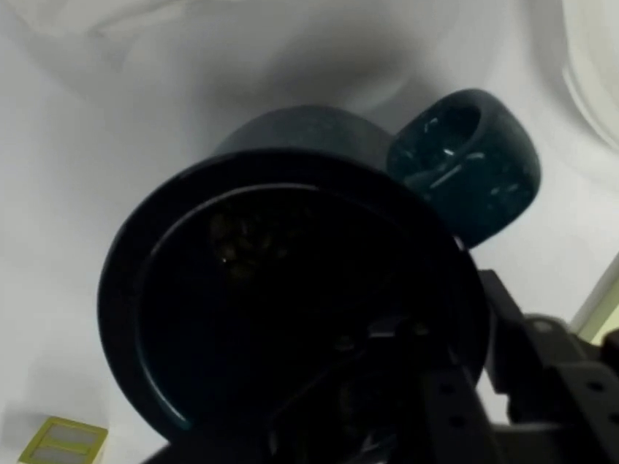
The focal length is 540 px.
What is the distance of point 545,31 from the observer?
0.620 feet

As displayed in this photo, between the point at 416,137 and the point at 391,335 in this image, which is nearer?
the point at 391,335

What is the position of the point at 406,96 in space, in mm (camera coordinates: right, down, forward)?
(37, -52, 202)

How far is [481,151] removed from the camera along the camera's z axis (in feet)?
0.415

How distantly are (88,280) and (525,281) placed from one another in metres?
0.191

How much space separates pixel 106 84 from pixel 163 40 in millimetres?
28

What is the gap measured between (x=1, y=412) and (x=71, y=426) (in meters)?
0.035

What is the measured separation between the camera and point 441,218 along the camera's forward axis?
129mm

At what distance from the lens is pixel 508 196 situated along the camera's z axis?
0.418 ft

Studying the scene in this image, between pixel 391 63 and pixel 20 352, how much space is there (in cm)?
21.0

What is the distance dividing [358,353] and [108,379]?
0.613 feet

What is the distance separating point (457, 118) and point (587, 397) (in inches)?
4.15

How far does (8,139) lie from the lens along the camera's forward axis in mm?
219

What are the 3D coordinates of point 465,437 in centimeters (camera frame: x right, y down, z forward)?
(2.5, 3.2, 8.2)

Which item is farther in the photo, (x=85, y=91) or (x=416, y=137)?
(x=85, y=91)

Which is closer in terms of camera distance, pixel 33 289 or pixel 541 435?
pixel 541 435

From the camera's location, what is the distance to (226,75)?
0.203 m

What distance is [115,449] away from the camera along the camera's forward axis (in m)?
0.281

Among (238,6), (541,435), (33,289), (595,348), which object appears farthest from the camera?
(33,289)

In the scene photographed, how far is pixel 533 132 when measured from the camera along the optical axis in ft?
0.669

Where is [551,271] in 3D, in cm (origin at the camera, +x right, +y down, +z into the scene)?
(10.7, 1.7, 22.7)

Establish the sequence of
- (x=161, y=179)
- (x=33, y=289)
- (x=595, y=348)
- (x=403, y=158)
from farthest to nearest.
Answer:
(x=33, y=289) → (x=161, y=179) → (x=403, y=158) → (x=595, y=348)

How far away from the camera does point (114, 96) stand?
8.24 inches
